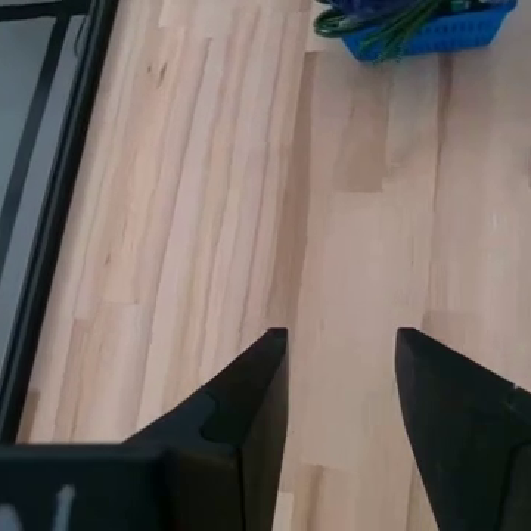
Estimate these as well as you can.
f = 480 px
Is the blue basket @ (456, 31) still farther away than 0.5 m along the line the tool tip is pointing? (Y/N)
N
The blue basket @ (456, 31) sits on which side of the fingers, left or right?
right
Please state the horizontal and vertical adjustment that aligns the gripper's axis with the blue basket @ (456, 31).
right by 0.122 m, then up by 0.109 m
